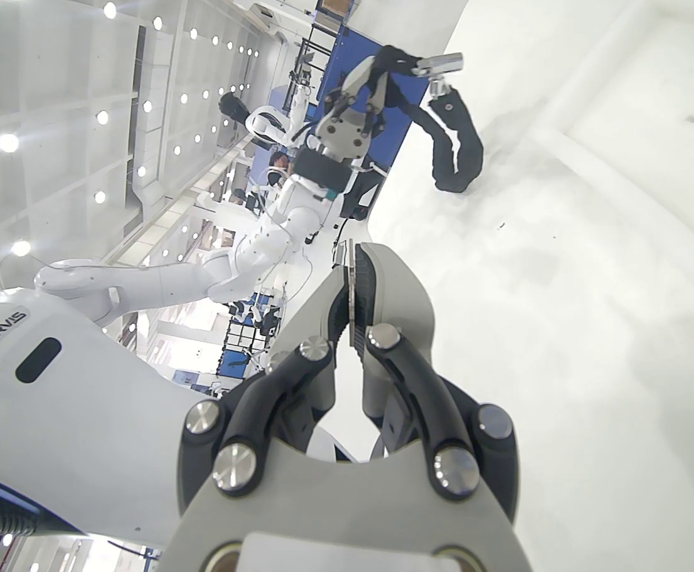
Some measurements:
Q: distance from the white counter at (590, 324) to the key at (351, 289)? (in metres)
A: In the real scene, the white counter at (590, 324) and the key at (351, 289) are separated by 0.238 m, point to point.
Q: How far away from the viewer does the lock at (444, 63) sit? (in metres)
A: The distance from the camera to the lock at (444, 63) is 0.315 m.
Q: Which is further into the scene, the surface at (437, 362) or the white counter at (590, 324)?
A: Comparing how far the surface at (437, 362) and the white counter at (590, 324) are from the camera, the farther is the surface at (437, 362).
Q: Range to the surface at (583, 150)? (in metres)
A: The camera depth at the surface at (583, 150) is 0.283 m.
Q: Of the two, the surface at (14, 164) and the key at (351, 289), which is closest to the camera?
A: Comparing the surface at (14, 164) with the key at (351, 289), the nearer to the camera is the key at (351, 289).
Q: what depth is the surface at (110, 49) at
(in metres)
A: The distance from the camera to the surface at (110, 49) is 3.331 m.
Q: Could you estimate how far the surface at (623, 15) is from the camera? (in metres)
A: The surface at (623, 15) appears at a camera distance of 0.262 m.
